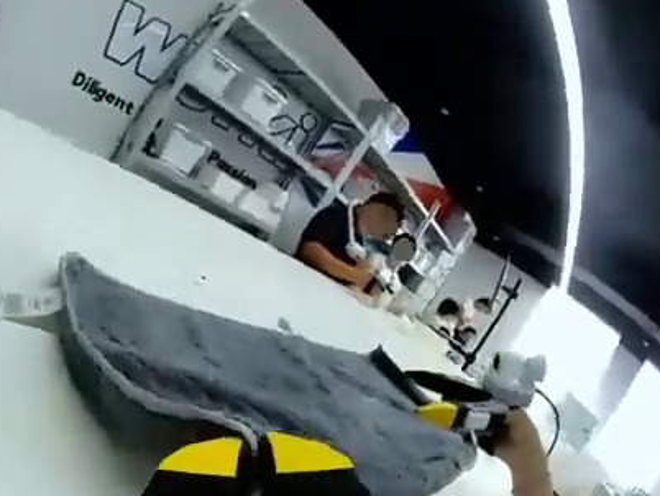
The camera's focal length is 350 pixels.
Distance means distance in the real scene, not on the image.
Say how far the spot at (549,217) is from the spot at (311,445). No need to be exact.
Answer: 512 cm
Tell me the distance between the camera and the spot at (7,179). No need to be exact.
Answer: 28 cm
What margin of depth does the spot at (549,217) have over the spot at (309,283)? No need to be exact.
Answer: 308 cm
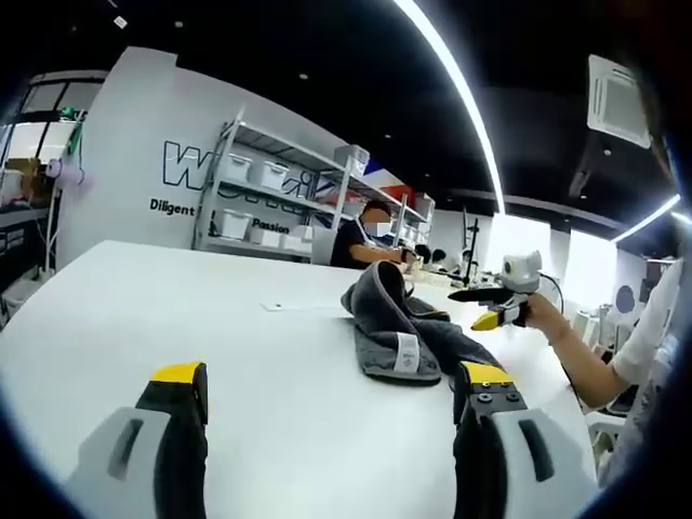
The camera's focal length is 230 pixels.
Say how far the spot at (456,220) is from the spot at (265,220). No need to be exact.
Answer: 516 cm
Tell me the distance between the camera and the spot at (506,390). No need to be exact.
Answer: 7 cm
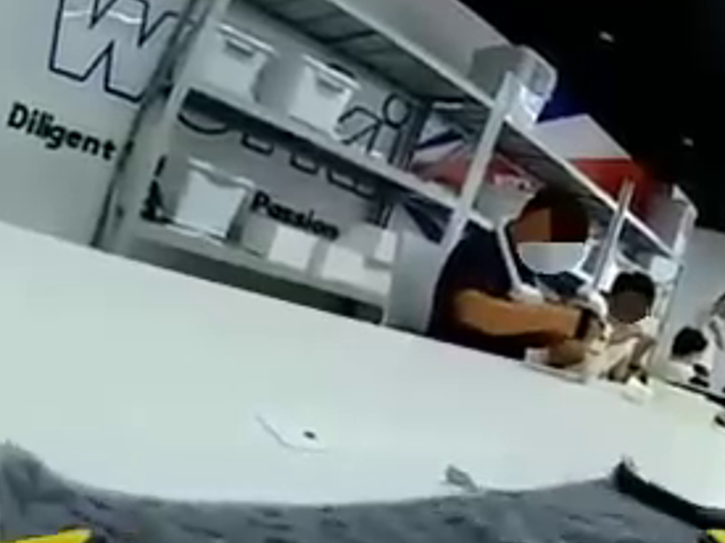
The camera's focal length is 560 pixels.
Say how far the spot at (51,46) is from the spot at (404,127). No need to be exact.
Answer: 204 cm
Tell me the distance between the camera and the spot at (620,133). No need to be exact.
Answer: 461 cm
